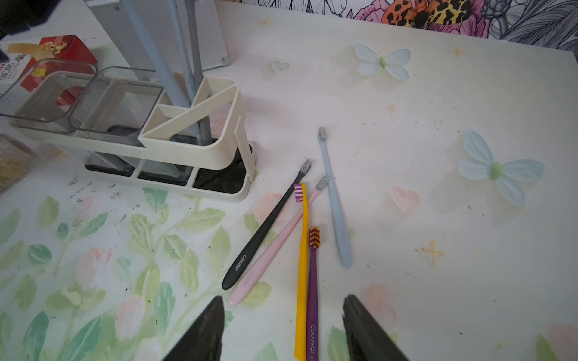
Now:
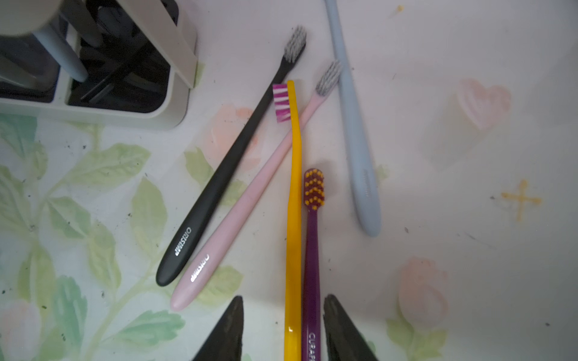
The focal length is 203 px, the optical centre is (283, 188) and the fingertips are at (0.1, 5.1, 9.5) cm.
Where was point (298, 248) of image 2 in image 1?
[305, 272]
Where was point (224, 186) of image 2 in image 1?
[265, 234]
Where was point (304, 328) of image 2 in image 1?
[308, 321]
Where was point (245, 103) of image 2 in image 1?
[278, 191]
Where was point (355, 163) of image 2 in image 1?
[337, 225]
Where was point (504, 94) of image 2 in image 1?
[415, 195]
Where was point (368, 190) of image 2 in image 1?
[344, 241]
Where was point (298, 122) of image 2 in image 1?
[306, 202]
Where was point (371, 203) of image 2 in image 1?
[347, 248]
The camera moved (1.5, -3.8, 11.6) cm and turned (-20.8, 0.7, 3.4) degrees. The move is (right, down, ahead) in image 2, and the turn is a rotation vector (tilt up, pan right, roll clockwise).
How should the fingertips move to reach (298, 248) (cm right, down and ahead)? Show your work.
In image 1: (305, 272)
Lens distortion: small, but non-square pixels can throw off triangulation
Depth ≈ 12.8 cm
Right of the camera ≈ 0.9 cm
Down from the camera ≈ 3.5 cm
From the fingertips = (right, down, depth) - fingertips = (0.9, 3.5, 12.8) - (0.1, 5.1, 9.5) = (0.8, -1.6, 3.3) cm
Between the fingers? no
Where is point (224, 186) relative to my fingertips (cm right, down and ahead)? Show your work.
In image 1: (265, 234)
Lens distortion: small
Corrected for the turn = (265, 234) rotated by (20.8, -0.7, -3.4) degrees = (263, 160)
Disparity in x = 263 - 224 = 39 px
Pixels from centre = 263 - 283 = -20 px
Depth = (focal length × move right - pixels from centre × move ahead) / disparity = (203 × 1.5 - (-20) × 11.6) / 39 = (304.5 - (-232)) / 39 = 536.5 / 39 = 13.8 cm
Right of the camera = (x - centre x) × depth / focal length = (224 - 283) × 13.8 / 203 = -4.0 cm
Down from the camera = (y - centre y) × depth / focal length = (186 - 188) × 13.8 / 203 = -0.1 cm
From the fingertips = (right, down, depth) - fingertips = (-4.0, -0.1, 13.8) - (0.1, 5.1, 9.5) = (-4.1, -5.2, 4.3) cm
Between the fingers? no
